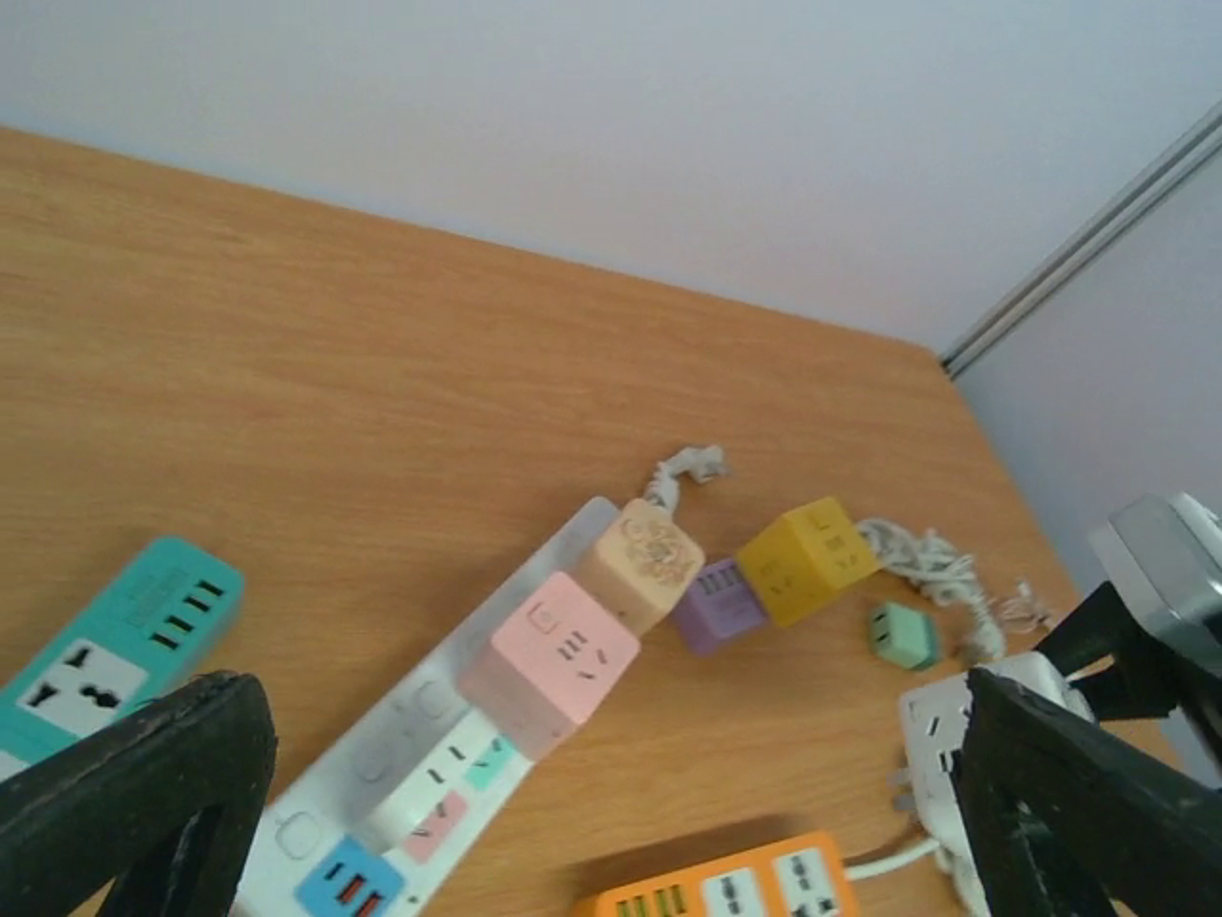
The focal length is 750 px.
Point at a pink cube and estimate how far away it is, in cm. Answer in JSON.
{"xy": [545, 669], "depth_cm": 34.6}
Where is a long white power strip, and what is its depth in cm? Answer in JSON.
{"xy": [371, 830], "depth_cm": 28.8}
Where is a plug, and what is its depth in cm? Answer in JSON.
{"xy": [638, 568], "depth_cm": 40.7}
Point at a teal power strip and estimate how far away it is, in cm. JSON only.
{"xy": [163, 612], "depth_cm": 34.3}
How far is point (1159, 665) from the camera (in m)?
0.262
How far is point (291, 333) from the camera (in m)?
0.508
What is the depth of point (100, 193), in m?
0.506
